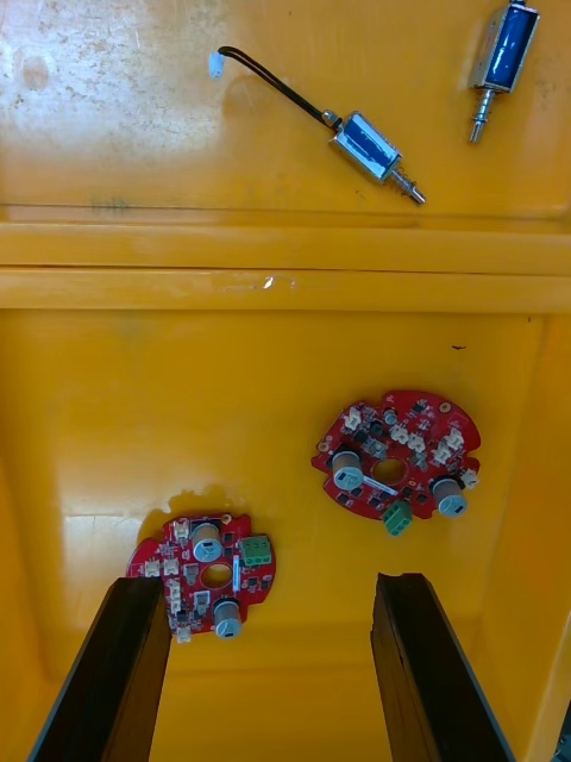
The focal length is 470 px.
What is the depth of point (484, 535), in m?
0.301
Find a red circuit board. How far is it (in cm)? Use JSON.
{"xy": [433, 419], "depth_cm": 25.3}
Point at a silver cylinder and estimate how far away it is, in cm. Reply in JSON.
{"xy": [205, 541], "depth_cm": 26.0}
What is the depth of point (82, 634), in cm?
31.2
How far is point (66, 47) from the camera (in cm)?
19.9
